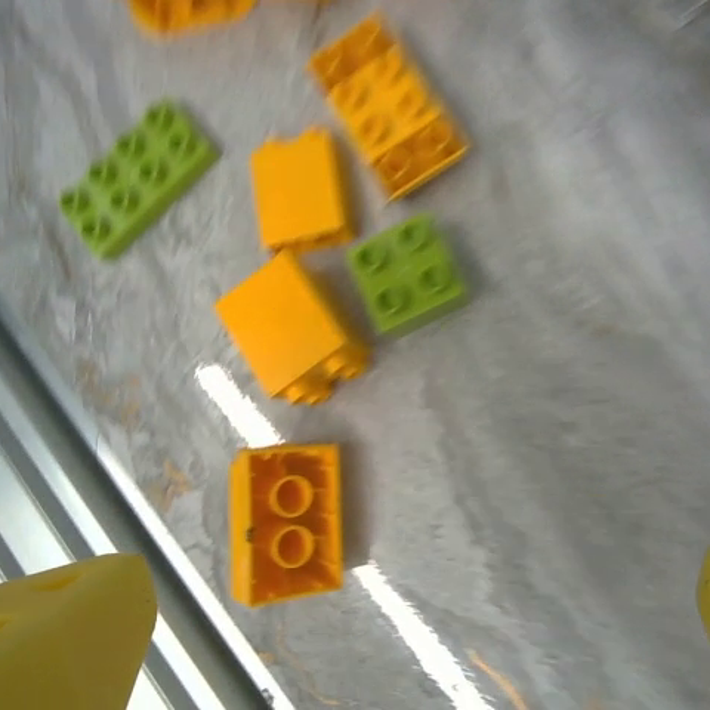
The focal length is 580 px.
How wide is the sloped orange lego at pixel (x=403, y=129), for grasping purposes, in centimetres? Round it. 3 centimetres
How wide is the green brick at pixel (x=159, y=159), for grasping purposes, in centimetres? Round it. 3 centimetres
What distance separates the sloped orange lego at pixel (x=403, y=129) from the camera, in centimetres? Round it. 20 centimetres
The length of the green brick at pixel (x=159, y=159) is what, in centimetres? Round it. 6 centimetres
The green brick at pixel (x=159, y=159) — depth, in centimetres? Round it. 23 centimetres
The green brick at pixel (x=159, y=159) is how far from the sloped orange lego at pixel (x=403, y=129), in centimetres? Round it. 10 centimetres
